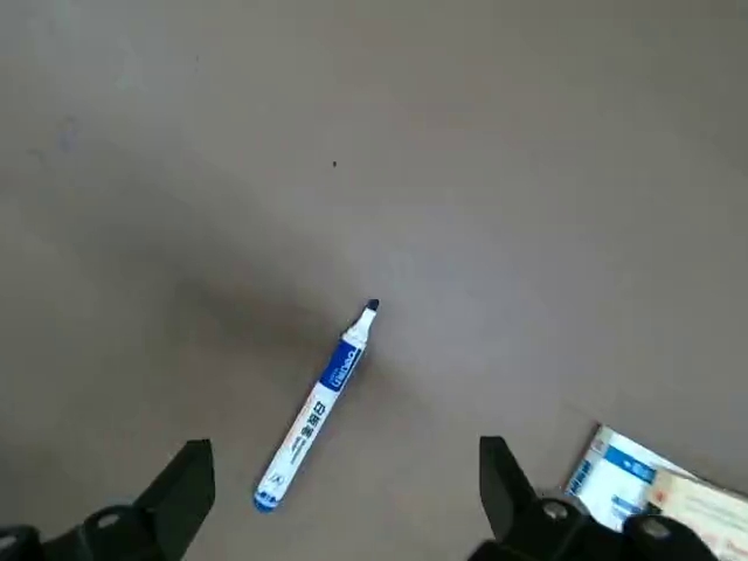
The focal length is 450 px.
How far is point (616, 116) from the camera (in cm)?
28.5
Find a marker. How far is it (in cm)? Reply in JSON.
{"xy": [276, 479], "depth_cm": 25.6}
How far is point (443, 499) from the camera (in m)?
0.27
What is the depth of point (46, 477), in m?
0.26
